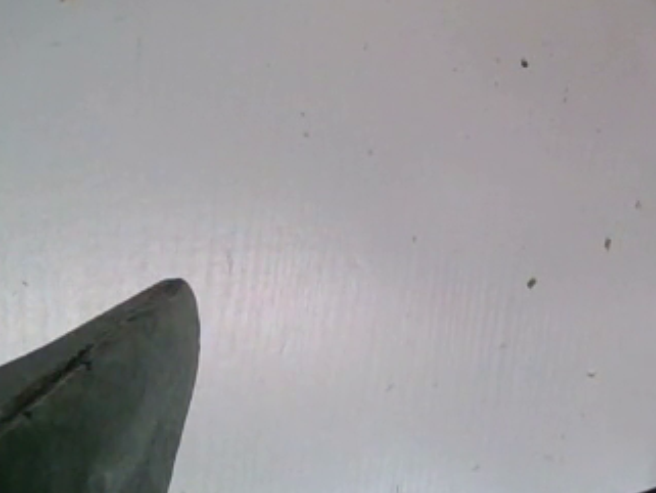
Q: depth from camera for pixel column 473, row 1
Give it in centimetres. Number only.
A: 26.7
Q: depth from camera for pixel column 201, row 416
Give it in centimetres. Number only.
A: 26.9
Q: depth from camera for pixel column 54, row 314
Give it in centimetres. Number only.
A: 23.8
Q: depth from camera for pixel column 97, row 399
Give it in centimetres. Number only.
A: 11.6
